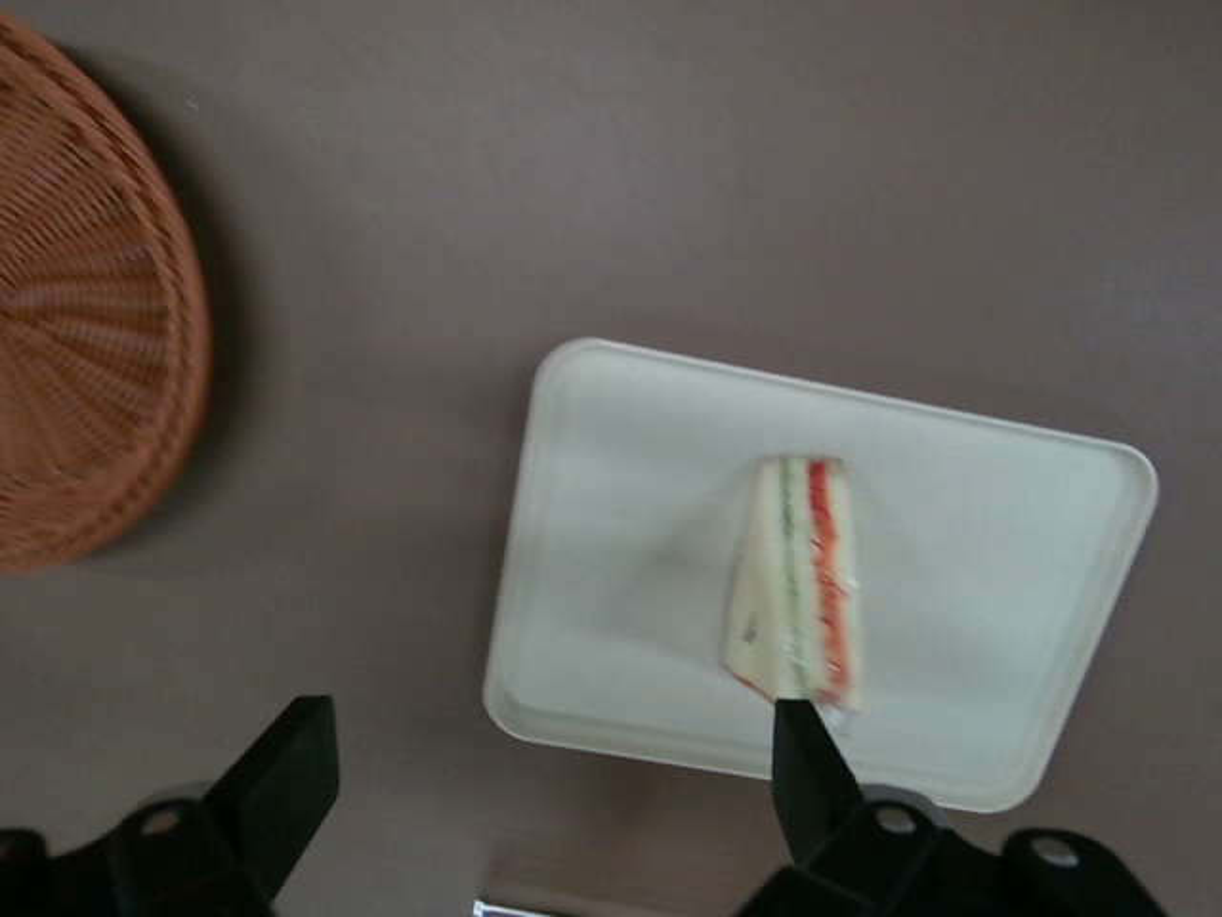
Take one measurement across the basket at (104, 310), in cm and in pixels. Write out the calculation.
Actual size ≈ 22.2 cm
Edge pixels: (105, 98), (105, 543)
Apparent size = 543 - 98 = 445 px
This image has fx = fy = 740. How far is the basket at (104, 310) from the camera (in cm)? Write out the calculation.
Depth = focal length × actual size / apparent size = 740 × 22.2 / 445 = 36.9 cm
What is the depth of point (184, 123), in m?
0.391
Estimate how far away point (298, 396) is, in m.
0.433
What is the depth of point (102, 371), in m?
0.414
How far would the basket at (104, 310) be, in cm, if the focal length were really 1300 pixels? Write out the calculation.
Depth = focal length × actual size / apparent size = 1300 × 22.2 / 445 = 64.9 cm
